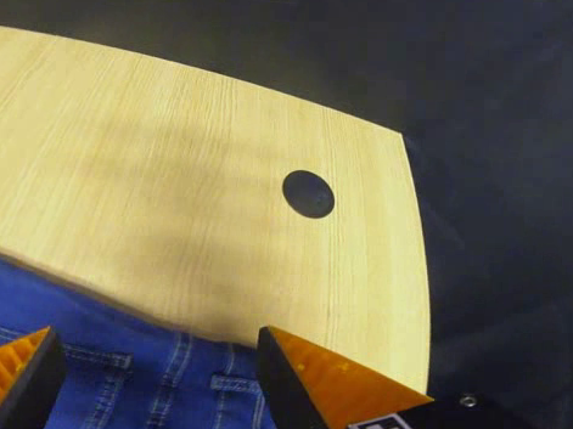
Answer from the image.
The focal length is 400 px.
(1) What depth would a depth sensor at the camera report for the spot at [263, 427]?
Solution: It's about 222 millimetres away.
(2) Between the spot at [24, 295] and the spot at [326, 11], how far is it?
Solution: I get 388 millimetres.
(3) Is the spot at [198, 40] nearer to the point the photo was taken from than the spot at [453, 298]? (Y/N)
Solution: Y
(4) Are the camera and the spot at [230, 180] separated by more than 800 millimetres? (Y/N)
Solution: N
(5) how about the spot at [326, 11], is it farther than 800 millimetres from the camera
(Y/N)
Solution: N
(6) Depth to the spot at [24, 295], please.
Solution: About 204 millimetres from the camera.
